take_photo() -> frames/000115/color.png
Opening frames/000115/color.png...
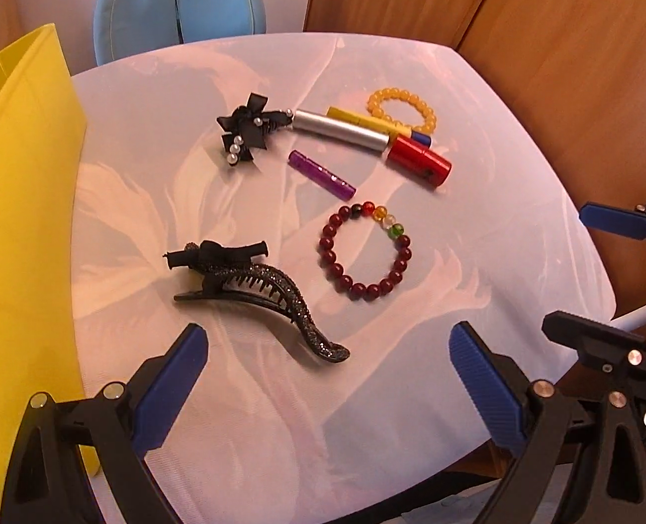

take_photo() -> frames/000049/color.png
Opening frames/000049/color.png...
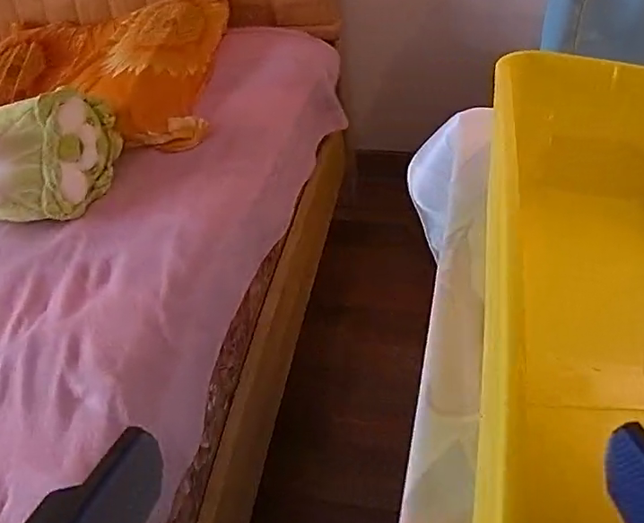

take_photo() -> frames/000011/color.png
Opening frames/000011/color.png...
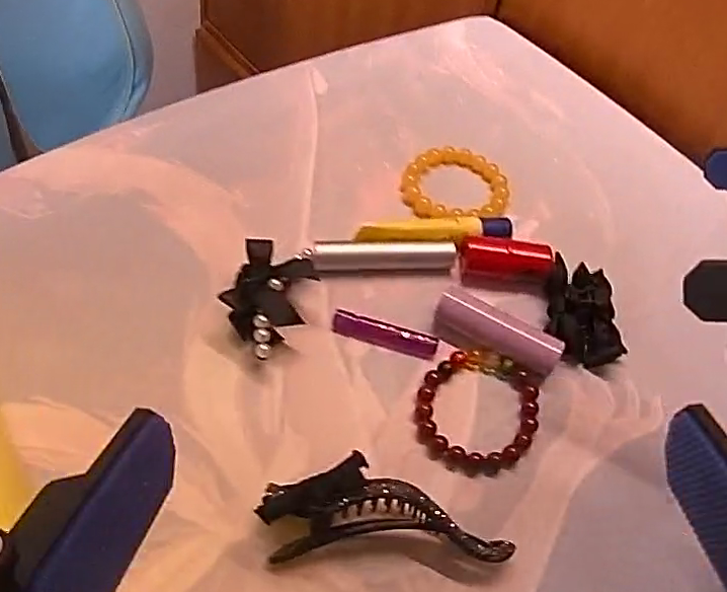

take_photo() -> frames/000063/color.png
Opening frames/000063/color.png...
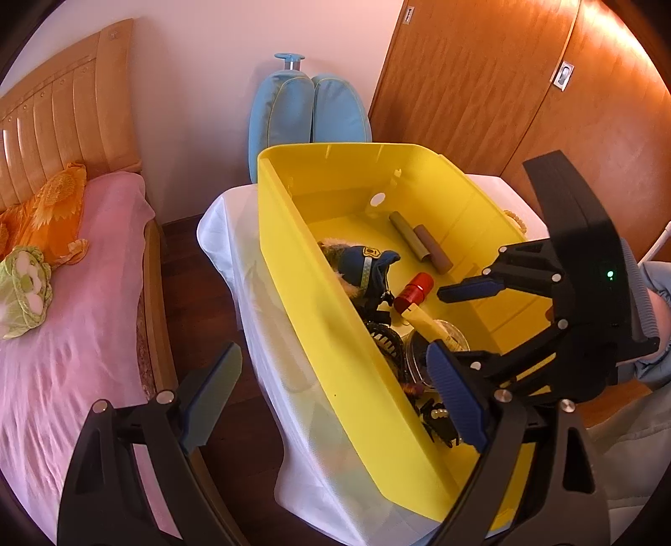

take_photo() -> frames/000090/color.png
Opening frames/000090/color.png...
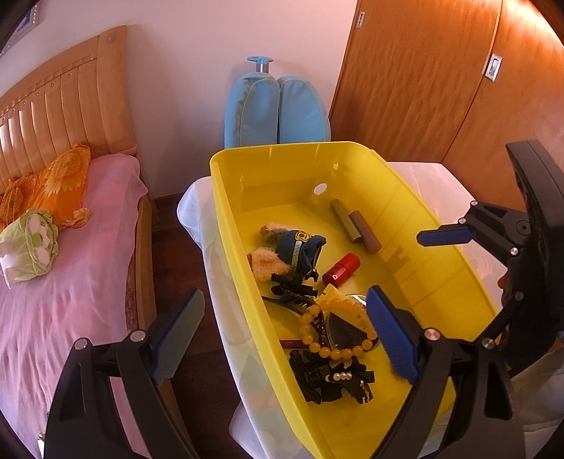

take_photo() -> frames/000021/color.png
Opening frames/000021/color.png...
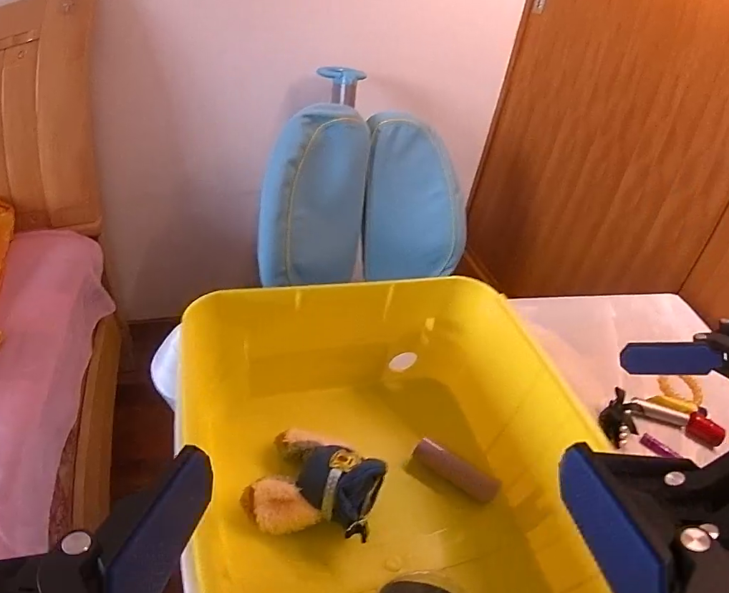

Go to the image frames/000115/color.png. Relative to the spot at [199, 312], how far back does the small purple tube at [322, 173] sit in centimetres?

5 cm

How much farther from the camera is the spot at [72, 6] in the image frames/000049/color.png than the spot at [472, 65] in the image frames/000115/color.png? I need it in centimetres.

73 cm

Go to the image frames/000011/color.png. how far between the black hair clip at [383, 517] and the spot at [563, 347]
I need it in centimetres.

14 cm

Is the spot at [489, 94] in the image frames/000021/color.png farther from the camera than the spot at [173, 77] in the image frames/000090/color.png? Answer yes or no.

Yes

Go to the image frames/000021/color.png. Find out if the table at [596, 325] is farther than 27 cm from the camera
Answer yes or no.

Yes

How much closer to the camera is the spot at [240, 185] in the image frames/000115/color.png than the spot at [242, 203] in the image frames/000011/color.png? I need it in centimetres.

18 cm

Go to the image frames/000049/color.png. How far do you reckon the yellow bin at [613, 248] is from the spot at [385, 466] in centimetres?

76 cm

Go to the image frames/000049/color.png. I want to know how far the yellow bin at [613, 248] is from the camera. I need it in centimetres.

34 cm

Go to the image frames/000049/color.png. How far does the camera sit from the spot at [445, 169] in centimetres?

53 cm

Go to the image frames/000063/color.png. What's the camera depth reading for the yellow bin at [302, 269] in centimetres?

16 cm

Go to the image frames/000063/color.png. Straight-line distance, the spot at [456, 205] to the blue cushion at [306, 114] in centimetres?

60 cm

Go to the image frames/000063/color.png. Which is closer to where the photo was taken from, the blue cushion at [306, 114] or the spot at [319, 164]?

The spot at [319, 164]

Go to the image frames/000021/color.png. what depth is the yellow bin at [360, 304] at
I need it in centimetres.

32 cm

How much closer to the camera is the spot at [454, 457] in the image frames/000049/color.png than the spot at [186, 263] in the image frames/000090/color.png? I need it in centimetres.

79 cm

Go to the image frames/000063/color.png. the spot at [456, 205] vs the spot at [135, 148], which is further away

The spot at [135, 148]

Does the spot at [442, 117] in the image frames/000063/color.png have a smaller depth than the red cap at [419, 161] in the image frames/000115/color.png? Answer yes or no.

No

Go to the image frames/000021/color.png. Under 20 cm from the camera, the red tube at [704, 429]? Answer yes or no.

No

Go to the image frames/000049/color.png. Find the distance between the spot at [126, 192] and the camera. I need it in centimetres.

83 cm

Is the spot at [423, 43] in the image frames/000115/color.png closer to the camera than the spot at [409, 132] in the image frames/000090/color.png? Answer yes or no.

Yes

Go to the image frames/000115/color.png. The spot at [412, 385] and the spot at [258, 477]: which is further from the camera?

The spot at [412, 385]

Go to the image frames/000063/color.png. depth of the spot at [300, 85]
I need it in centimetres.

59 cm

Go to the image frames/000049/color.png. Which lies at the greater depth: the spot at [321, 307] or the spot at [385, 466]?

The spot at [321, 307]

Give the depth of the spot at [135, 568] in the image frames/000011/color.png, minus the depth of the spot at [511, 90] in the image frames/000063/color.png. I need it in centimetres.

-23 cm

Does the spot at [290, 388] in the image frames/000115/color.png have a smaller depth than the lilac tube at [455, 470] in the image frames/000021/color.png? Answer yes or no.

Yes

